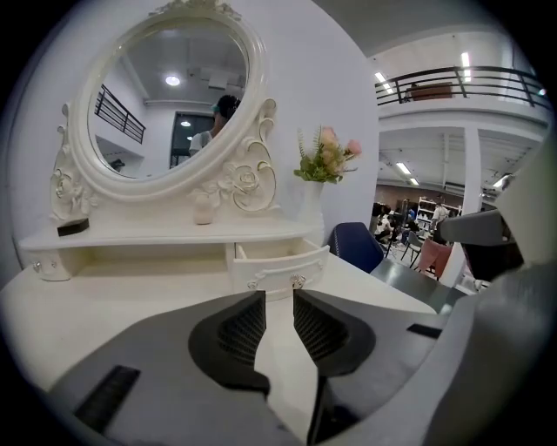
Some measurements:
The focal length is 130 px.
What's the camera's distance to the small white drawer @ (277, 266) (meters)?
around 0.179 m
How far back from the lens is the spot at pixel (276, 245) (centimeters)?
around 28.1 cm
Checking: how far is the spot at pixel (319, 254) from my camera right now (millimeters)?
around 221 mm
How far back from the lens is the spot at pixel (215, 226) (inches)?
around 9.5 in
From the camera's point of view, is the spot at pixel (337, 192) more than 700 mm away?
no
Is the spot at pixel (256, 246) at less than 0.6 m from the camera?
yes
